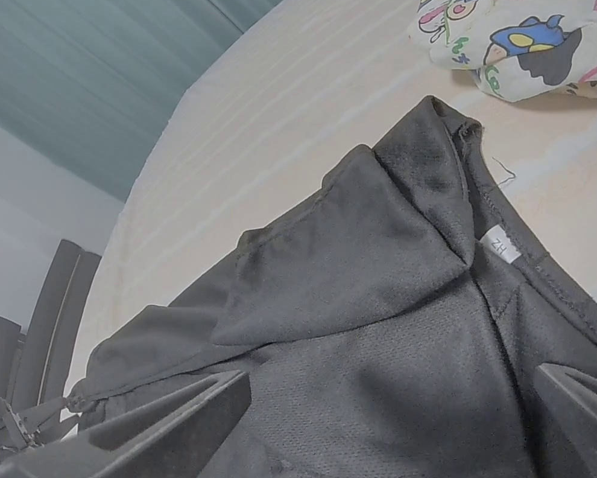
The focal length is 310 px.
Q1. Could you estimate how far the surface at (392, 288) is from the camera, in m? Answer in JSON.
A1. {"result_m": 0.132}

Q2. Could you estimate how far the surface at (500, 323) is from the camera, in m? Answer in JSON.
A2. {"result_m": 0.100}

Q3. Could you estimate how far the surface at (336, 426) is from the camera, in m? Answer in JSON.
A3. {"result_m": 0.125}

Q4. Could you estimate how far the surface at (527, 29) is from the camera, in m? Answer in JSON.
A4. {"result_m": 0.114}

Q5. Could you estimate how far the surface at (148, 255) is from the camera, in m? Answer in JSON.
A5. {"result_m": 0.531}

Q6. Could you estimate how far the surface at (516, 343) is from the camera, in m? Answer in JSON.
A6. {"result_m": 0.092}

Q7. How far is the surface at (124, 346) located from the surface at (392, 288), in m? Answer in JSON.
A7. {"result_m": 0.356}

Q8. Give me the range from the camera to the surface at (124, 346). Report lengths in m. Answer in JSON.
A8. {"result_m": 0.359}

